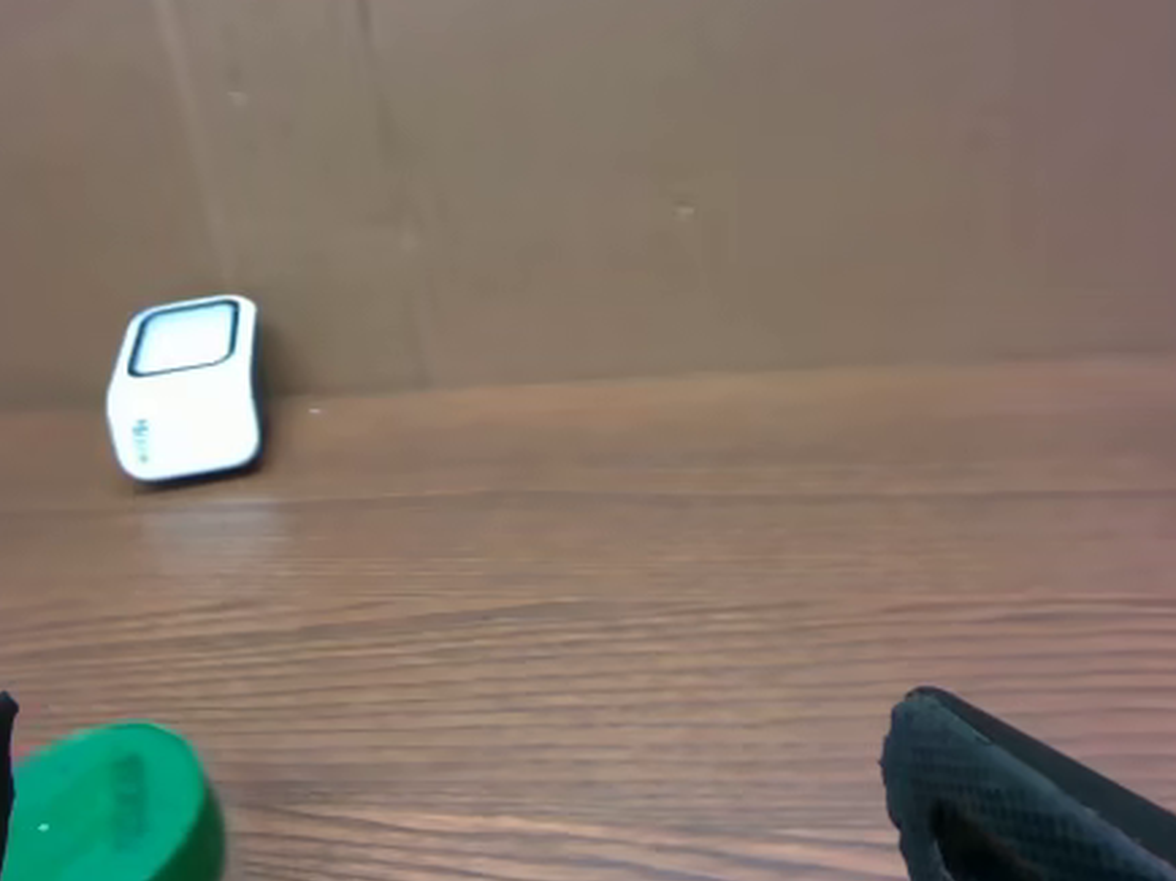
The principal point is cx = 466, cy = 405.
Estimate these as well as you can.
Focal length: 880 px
### x, y, z in centimeters of the white barcode scanner relative to the camera (x right, y down, z forward)?
(-17.2, -1.0, 54.0)

### Write the position of the green-lidded jar relative to the camera as x, y, z, in centimeters, using the axes x right, y down, z forward.
(-9.1, 10.4, 22.3)

